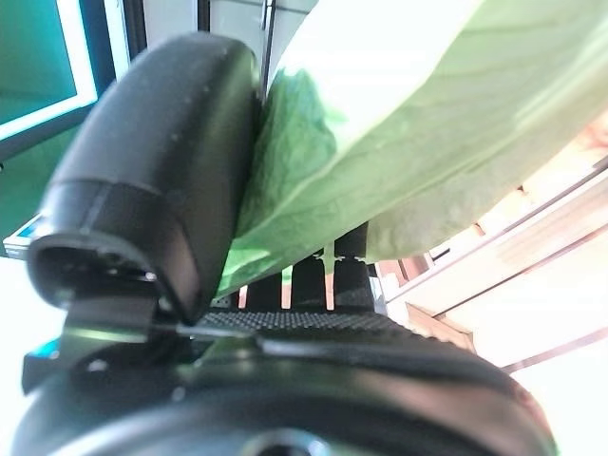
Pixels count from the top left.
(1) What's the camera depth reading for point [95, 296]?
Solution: about 5.4 centimeters
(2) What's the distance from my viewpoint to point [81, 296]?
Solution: about 5.4 centimeters
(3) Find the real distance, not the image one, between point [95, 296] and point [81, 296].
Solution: about 0.3 centimeters
